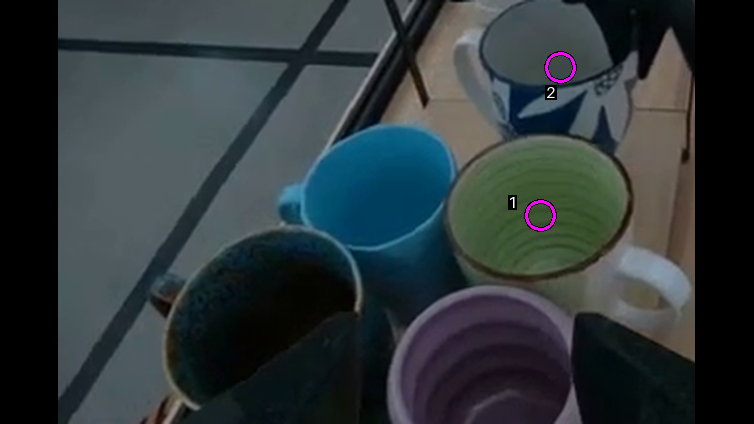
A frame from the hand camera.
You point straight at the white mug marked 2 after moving 0.07 m to the right and 0.02 m up.
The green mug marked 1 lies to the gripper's right.
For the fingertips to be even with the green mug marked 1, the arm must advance 0.22 m.
